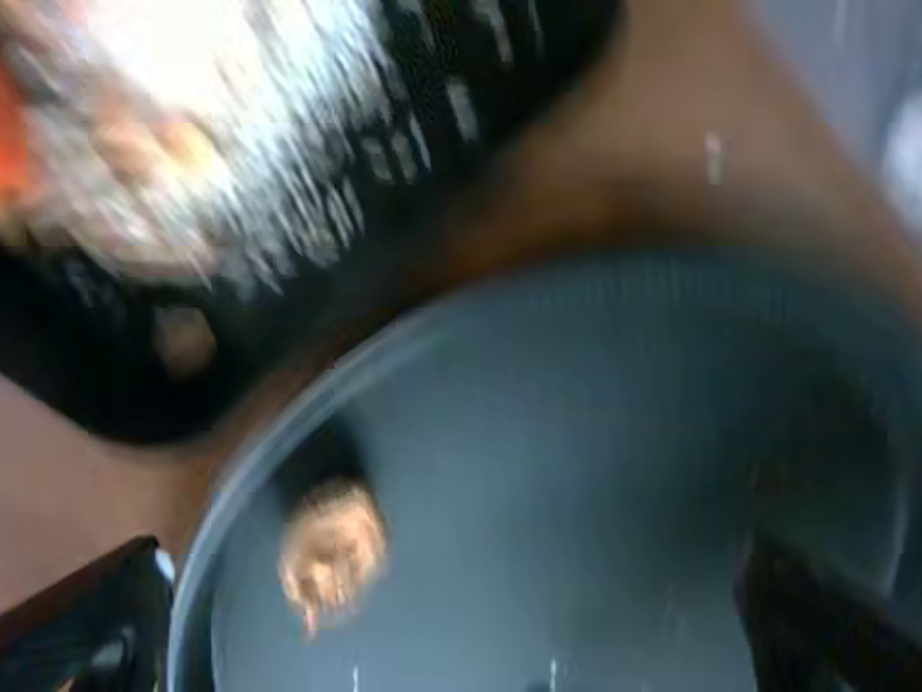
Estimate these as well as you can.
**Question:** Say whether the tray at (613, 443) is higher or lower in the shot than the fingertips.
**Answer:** In the shot, the tray at (613, 443) appears higher than the fingertips.

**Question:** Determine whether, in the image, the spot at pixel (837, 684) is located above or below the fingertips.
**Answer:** The spot at pixel (837, 684) appears below the fingertips in the image.

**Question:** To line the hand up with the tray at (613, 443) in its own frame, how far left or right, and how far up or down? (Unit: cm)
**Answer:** Go 6.3 cm right and 7.5 cm down.

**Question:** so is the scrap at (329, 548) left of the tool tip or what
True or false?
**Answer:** True

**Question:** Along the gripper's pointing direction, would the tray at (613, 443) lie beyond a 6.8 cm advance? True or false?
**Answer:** True

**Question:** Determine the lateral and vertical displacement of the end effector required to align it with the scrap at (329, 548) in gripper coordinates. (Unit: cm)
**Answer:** You'd move 4.9 cm left and 10.0 cm down.

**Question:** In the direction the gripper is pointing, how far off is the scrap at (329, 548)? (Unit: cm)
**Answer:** It's 10.7 cm.

